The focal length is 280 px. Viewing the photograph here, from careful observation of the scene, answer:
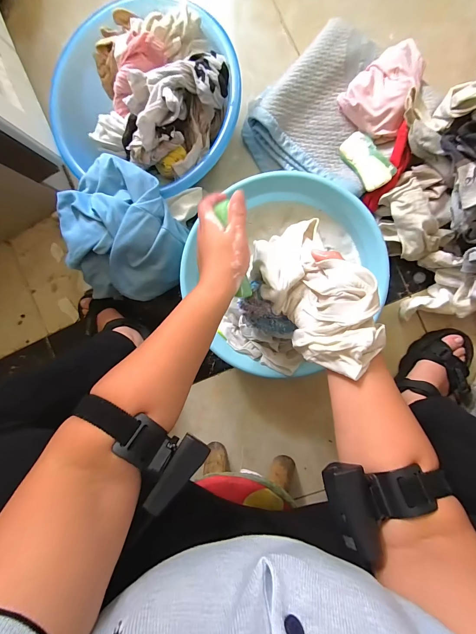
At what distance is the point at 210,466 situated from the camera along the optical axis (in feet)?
1.851

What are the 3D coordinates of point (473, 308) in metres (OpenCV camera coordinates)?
(0.425, -0.014, 0.512)

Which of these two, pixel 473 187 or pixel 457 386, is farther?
pixel 457 386

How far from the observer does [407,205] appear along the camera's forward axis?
48.9 centimetres

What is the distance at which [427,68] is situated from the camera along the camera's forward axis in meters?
0.574

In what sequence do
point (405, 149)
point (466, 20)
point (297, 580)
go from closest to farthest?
point (297, 580) → point (405, 149) → point (466, 20)

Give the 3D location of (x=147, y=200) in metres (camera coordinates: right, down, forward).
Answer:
(-0.156, -0.200, 0.488)

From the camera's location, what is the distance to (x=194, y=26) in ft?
1.628

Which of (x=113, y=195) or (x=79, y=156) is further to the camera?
(x=79, y=156)

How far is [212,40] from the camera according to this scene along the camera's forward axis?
508 mm

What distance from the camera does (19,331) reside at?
0.710 metres

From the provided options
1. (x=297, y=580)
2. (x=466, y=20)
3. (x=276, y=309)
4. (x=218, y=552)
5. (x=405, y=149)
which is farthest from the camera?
(x=466, y=20)

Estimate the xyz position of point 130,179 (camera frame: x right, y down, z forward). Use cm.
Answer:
(-18.4, -23.6, 48.6)

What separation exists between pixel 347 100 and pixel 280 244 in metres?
0.365

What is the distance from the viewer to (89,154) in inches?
24.21

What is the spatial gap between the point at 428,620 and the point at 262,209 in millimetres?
536

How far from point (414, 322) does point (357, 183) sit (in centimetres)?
30.1

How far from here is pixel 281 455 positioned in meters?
0.626

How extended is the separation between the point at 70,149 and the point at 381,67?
0.603m

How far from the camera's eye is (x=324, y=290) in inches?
11.83

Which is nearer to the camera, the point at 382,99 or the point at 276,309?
the point at 276,309

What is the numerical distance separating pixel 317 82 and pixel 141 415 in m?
0.646

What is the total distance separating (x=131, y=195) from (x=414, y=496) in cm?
55.2
